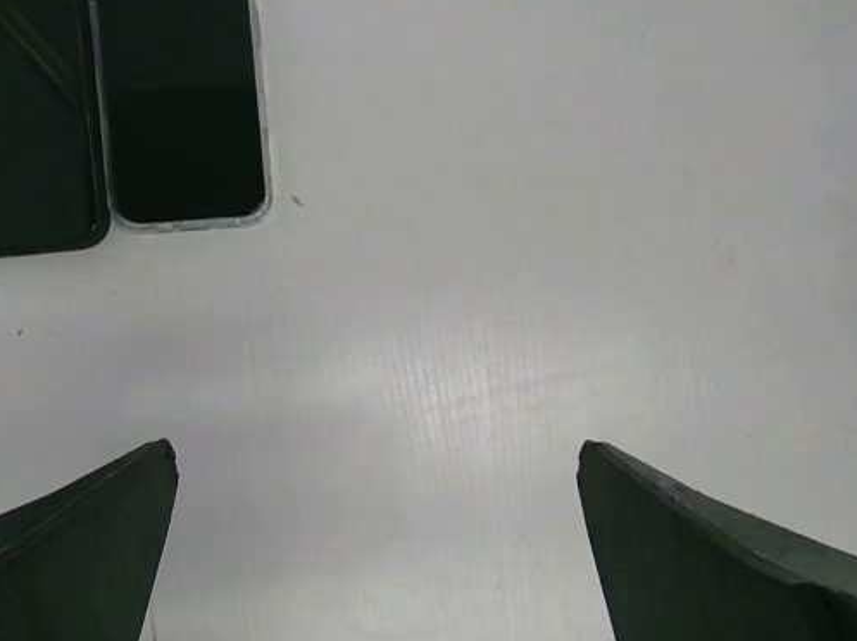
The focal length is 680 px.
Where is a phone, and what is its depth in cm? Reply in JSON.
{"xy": [175, 16], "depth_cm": 31.4}
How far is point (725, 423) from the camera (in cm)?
35.1
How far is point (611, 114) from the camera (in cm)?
34.7
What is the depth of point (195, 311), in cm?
32.0
